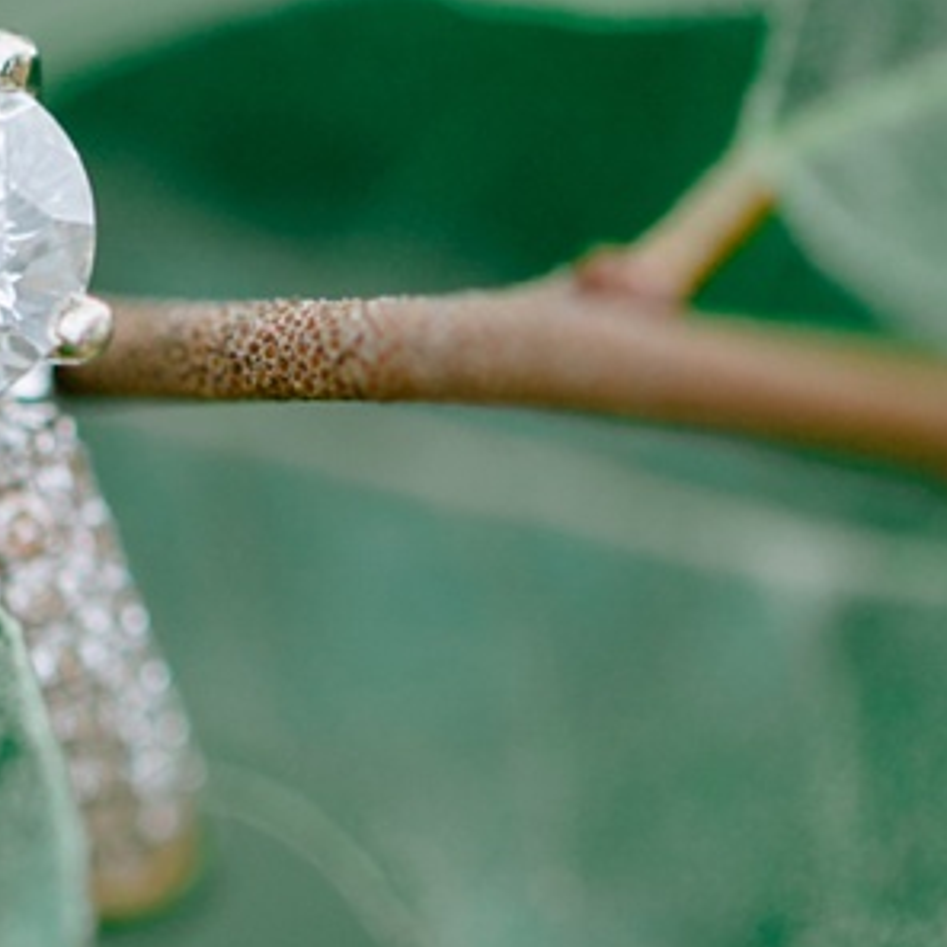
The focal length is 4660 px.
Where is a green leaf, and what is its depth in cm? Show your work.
Position in the image: (411, 123)
Opposite edges: (94, 167), (753, 65)
Apparent span = √((753 - 94)² + (167 - 65)²) = 667 px
Real span ≈ 1.3 cm
Depth = focal length × real span / apparent span = 4660 × 1.3 / 667 = 9.1 cm
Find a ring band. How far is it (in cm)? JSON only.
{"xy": [1, 443], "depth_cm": 8.5}
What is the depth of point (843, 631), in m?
0.09
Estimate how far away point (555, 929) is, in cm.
8.9
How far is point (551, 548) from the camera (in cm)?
9.8
